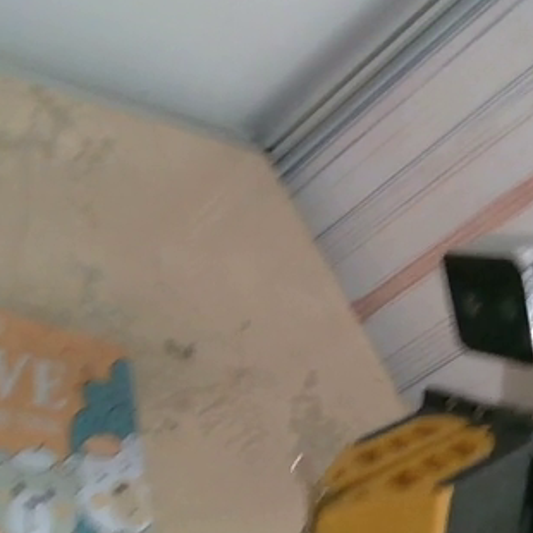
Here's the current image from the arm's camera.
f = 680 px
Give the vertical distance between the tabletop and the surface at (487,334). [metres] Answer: 0.273 m.
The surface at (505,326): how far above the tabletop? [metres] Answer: 0.282 m.
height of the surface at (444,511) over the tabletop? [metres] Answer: 0.253 m.
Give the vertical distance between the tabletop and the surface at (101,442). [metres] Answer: 0.073 m.
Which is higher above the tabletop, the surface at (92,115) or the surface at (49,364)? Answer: The surface at (49,364).
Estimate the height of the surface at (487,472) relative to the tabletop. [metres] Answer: 0.264 m.
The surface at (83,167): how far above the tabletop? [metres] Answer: 0.000 m.
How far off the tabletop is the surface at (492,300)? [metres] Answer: 0.283 m.
